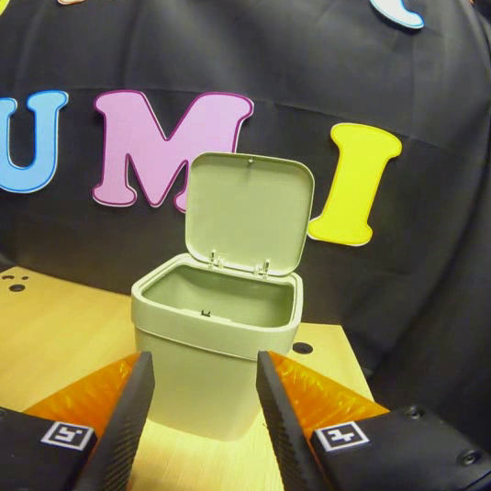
I'm curious, is the lid narrower than 430 millimeters? yes
What displacement of the pale green garbage bin near (219, 298), in camera-frame left/right, up/down and forward/back, would make it coincide with the lid near (248, 197)? right by 39 millimeters, up by 193 millimeters and back by 77 millimeters
